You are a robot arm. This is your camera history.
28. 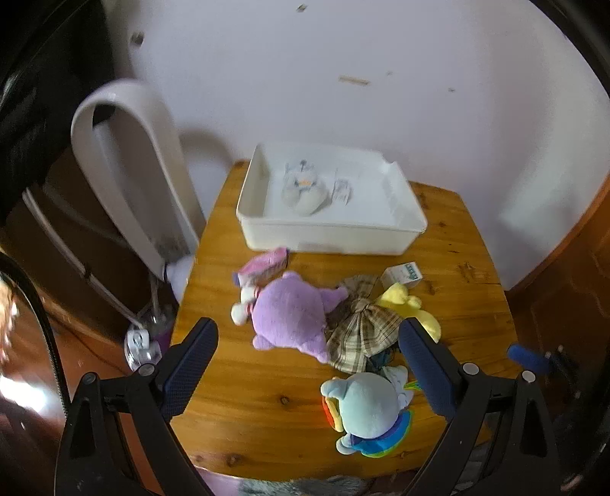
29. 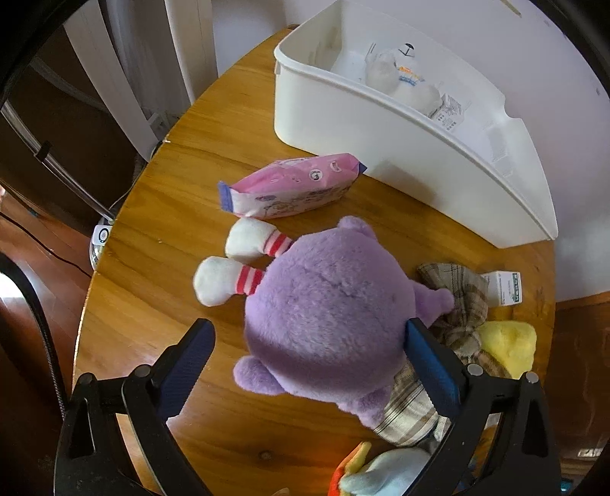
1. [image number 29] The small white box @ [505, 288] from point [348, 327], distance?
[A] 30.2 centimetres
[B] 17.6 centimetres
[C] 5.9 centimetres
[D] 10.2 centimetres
B
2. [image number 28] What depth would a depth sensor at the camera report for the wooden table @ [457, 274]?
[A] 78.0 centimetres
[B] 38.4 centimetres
B
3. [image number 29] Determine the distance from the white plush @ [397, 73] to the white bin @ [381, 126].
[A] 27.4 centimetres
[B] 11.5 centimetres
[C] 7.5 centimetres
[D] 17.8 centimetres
B
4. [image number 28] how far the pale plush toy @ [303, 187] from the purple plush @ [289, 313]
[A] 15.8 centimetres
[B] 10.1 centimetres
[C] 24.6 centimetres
C
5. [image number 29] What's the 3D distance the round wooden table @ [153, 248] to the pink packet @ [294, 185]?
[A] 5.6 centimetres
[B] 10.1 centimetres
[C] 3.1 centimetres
B
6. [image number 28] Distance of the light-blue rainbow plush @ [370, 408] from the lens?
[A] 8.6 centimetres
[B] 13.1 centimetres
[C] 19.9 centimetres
C
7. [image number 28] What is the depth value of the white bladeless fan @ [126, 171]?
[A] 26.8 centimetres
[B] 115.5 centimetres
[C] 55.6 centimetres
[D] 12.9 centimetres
C
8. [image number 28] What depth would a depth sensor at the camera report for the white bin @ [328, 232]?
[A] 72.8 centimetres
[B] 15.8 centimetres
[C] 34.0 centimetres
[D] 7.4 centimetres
C
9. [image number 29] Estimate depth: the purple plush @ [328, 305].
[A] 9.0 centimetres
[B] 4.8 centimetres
A
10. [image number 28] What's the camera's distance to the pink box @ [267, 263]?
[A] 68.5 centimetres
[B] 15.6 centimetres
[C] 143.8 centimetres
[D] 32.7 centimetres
D
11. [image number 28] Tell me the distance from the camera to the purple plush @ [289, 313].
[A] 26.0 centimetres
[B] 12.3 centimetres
A
